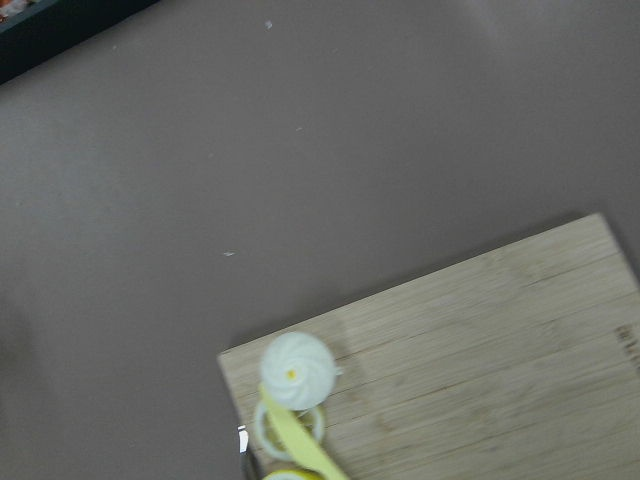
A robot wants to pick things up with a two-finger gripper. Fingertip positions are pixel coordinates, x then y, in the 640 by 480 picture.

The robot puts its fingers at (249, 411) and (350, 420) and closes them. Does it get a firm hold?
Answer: No

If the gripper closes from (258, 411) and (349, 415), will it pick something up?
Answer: No

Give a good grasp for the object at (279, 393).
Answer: [[274, 325], [331, 411]]

